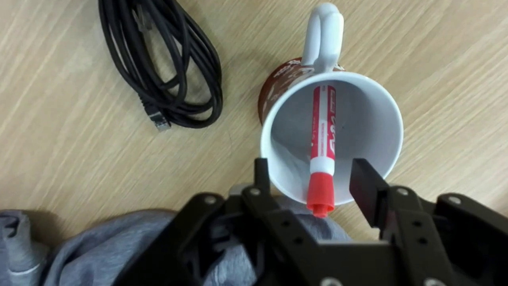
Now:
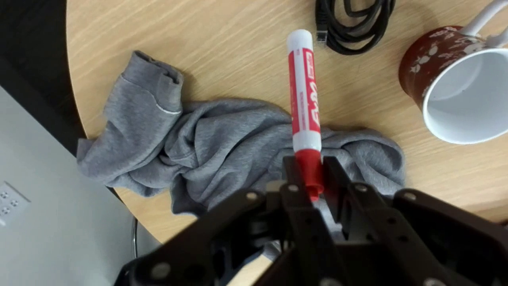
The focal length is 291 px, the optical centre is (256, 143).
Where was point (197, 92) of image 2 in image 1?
[66, 227]
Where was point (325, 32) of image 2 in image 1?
[159, 114]
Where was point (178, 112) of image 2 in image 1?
[34, 267]
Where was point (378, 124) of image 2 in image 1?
hidden
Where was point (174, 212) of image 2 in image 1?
out of view
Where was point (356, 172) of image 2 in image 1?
hidden
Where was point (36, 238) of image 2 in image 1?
out of view
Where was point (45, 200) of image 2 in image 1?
out of view
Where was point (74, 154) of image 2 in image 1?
out of view
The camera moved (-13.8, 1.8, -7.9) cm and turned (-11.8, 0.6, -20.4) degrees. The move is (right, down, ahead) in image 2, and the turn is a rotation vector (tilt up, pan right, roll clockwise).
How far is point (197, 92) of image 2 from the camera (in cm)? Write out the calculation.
In image 1: (66, 227)
Lens distortion: small
Without the rotation = (66, 227) rotated by (11.8, -0.6, 20.4) degrees = (57, 96)
Disparity in x = 57 - 197 = -140 px
Pixels from centre = 57 - 256 = -199 px
Depth = (focal length × move right - pixels from centre × move ahead) / disparity = (291 × (-13.8) - (-199) × (-7.9)) / (-140) = (-4015.8 - 1572.1) / (-140) = -5587.9 / (-140) = 39.9 cm
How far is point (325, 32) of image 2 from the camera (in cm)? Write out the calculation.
In image 1: (159, 114)
Lens distortion: small
Without the rotation = (159, 114) rotated by (11.8, -0.6, 20.4) degrees = (178, 17)
Disparity in x = 178 - 325 = -147 px
Pixels from centre = 178 - 256 = -78 px
Depth = (focal length × move right - pixels from centre × move ahead) / disparity = (291 × (-13.8) - (-78) × (-7.9)) / (-147) = (-4015.8 - 616.2) / (-147) = -4632 / (-147) = 31.5 cm
